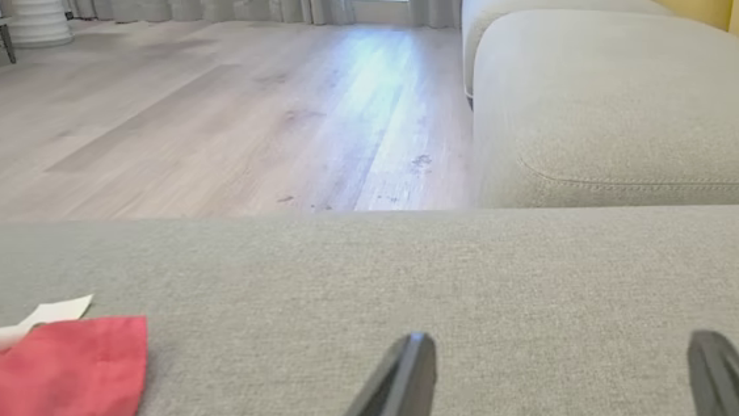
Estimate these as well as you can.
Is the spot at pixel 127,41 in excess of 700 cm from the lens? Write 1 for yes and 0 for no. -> 0
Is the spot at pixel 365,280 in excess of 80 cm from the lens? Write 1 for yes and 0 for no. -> 0
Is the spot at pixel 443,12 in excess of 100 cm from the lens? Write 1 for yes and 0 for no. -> 1
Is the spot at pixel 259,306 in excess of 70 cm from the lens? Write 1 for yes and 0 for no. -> 0
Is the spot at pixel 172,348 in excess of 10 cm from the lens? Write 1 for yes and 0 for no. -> 1
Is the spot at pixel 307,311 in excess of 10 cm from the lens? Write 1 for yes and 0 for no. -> 1
